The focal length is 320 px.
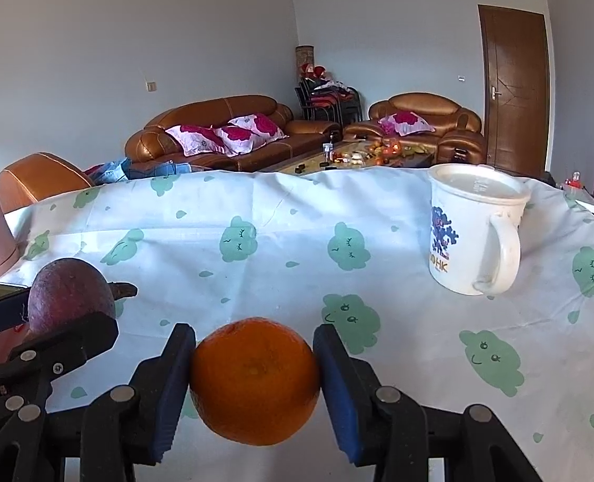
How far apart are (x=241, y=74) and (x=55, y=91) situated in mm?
2152

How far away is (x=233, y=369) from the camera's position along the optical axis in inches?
3.70

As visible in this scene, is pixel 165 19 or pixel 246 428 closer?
pixel 246 428

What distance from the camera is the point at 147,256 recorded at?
0.34 m

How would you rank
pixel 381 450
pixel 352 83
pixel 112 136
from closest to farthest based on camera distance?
pixel 381 450 → pixel 112 136 → pixel 352 83

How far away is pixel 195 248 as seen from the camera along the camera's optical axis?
0.35 meters

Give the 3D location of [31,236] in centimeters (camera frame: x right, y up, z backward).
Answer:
(-41.7, 1.1, -38.5)

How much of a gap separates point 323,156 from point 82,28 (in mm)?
2260

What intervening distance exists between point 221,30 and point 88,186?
284.6 cm

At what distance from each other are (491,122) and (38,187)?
4314 mm

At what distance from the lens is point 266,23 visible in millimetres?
3511

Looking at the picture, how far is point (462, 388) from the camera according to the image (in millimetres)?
175

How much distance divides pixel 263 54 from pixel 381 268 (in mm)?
4088

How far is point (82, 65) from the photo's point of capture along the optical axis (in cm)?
191.2

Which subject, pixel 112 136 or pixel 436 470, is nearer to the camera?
pixel 436 470

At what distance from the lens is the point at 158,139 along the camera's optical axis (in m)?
2.34

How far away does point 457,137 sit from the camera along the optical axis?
2.85m

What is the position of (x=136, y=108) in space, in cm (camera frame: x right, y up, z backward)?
(-139.3, 120.7, -244.2)

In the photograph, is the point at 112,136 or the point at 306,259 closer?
the point at 306,259

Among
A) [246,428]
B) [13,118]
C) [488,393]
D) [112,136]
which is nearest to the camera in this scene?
[246,428]

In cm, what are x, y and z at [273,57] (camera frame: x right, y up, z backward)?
(-23.9, 241.2, -374.2)

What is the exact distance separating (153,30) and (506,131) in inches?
158.54

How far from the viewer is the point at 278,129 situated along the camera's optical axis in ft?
10.29
